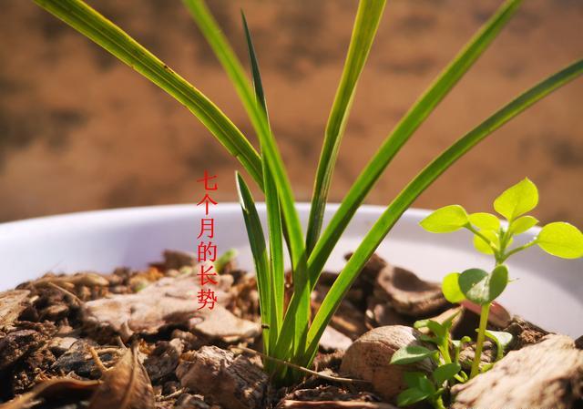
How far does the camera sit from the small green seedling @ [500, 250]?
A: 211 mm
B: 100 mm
A
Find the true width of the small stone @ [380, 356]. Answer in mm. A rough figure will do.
19 mm
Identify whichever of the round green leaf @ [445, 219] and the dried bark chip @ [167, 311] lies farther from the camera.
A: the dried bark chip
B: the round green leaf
A
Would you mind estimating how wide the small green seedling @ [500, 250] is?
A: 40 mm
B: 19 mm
A
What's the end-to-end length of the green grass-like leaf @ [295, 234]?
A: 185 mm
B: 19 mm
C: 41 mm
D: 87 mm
D
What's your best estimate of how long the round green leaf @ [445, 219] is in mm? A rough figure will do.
12 mm
